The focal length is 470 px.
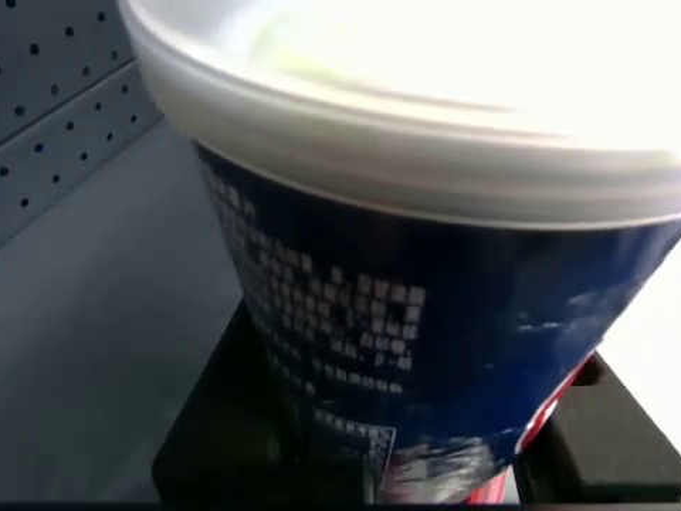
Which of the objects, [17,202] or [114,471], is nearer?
[114,471]

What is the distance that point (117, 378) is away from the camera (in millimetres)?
233

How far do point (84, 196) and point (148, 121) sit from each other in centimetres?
8.6

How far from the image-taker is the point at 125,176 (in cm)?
32.7

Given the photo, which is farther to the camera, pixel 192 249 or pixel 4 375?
pixel 192 249

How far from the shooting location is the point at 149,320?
0.255 metres

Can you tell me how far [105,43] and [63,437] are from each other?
24.7 cm

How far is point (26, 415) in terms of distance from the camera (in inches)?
8.70

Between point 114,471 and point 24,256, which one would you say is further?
point 24,256

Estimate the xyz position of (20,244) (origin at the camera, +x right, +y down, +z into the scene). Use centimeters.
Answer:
(-19.3, -0.6, 28.4)

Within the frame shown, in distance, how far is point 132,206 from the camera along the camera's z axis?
30.9 cm

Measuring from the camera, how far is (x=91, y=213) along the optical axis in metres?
0.304

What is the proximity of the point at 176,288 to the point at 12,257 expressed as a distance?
0.103 m

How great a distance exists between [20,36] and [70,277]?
5.38 inches

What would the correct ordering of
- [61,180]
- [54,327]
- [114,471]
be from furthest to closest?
1. [61,180]
2. [54,327]
3. [114,471]

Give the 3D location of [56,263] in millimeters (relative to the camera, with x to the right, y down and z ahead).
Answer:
(-167, 5, 277)

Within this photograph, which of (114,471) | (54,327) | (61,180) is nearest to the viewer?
(114,471)

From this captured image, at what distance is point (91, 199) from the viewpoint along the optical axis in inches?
12.25

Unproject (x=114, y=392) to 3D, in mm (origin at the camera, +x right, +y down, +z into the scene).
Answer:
(-111, 67, 228)

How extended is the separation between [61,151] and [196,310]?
149mm

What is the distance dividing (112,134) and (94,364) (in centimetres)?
17.9

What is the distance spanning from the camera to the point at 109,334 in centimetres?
24.9

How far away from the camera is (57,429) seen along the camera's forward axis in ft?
0.711
